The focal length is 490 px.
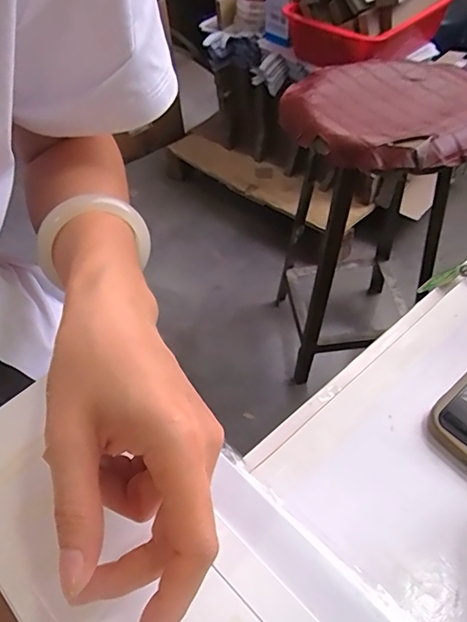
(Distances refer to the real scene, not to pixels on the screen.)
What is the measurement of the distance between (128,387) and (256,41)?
148.9 cm

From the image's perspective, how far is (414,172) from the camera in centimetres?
77.9

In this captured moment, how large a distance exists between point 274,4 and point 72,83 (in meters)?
1.305

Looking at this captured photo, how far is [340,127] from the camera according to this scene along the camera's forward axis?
2.643ft

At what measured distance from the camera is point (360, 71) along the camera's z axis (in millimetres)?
947

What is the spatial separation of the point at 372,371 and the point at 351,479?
0.280ft

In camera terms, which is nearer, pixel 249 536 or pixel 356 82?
pixel 249 536

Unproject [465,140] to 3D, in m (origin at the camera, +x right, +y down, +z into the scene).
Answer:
(0.352, -0.255, 0.795)

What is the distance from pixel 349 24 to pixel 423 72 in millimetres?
408

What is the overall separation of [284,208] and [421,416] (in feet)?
4.055

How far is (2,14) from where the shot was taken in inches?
8.43

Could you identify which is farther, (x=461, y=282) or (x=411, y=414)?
(x=461, y=282)

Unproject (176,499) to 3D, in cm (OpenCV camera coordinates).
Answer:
(-2.1, 7.0, 17.6)

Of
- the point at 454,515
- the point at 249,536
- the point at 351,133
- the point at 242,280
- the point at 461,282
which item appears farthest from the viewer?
the point at 242,280

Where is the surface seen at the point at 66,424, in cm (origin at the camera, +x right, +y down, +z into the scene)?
(-6.7, 4.6, 19.3)

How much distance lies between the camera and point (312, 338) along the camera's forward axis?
1100 millimetres

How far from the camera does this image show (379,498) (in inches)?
11.04

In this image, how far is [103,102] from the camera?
0.306 meters

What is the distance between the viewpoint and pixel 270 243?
1.471 metres

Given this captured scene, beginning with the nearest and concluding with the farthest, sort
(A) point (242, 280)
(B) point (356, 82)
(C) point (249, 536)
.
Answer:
(C) point (249, 536) < (B) point (356, 82) < (A) point (242, 280)

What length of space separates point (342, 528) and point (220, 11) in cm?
156.4

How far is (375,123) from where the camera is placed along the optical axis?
0.842 m

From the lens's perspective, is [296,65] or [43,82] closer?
[43,82]
